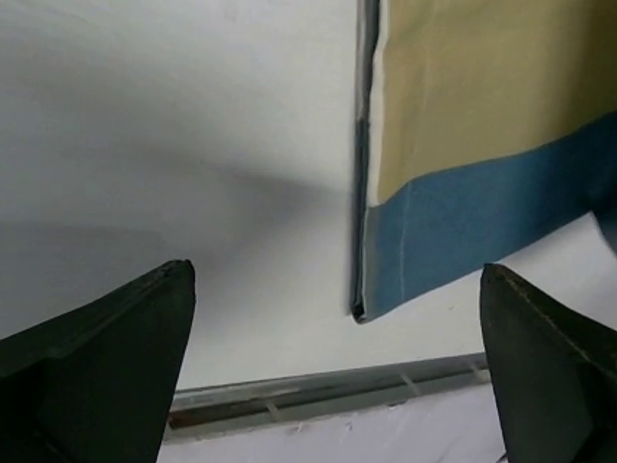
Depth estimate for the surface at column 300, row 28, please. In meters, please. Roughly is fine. 0.14 meters from the camera.
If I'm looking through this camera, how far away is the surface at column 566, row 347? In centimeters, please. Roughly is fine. About 9 centimeters.
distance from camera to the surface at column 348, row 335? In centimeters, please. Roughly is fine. It's roughly 25 centimeters from the lens.
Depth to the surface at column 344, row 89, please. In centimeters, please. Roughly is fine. Depth: 16 centimeters.
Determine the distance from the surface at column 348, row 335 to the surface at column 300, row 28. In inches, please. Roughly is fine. The distance is about 6 inches.
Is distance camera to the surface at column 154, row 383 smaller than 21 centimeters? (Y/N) Y
